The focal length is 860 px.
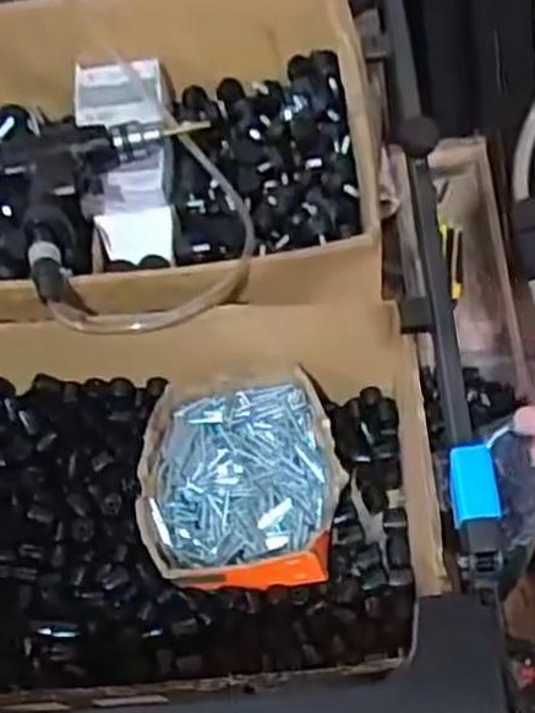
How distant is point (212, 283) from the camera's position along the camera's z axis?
77.7cm

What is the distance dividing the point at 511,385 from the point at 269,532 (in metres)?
0.332

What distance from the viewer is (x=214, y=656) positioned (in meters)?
0.684

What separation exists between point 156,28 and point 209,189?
0.175 m

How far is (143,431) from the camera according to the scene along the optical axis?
2.591ft

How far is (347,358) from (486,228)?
545 mm

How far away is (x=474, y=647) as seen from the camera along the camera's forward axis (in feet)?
1.668

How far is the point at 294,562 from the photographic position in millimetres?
685

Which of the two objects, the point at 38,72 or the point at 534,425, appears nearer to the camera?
the point at 534,425

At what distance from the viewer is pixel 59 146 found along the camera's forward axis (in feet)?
2.977

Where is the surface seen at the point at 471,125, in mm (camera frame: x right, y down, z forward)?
(389, -423, 1715)

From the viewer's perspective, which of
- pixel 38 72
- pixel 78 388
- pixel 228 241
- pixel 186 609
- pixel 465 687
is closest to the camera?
pixel 465 687

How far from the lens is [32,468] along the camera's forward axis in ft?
2.558

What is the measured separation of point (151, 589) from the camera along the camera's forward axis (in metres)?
0.715

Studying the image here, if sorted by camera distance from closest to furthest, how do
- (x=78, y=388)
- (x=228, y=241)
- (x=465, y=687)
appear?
(x=465, y=687) < (x=78, y=388) < (x=228, y=241)

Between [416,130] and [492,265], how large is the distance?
1.502 feet

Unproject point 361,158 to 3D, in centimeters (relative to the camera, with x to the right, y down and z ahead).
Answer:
(9.4, -18.6, 88.8)

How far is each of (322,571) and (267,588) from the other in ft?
0.166

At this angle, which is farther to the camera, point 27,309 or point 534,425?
point 27,309

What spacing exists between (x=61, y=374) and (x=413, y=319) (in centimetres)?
32.6

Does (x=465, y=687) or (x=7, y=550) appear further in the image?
(x=7, y=550)

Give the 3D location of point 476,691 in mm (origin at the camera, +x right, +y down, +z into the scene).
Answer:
(129, 205, 494)

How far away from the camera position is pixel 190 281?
0.780m
